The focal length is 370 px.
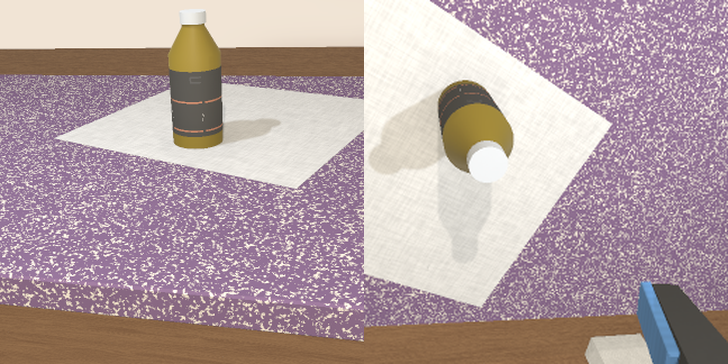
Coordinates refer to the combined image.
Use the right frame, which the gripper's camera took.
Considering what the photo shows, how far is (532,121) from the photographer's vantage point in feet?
1.450

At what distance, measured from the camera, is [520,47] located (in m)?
0.397

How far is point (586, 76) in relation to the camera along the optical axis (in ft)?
1.433

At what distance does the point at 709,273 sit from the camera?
2.238 ft

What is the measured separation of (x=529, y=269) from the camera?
1.799 feet

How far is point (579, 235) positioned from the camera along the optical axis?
54.8 centimetres

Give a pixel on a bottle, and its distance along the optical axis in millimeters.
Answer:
[474, 131], 293 millimeters

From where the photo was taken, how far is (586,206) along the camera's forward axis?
0.527 m

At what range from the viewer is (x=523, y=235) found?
0.517m
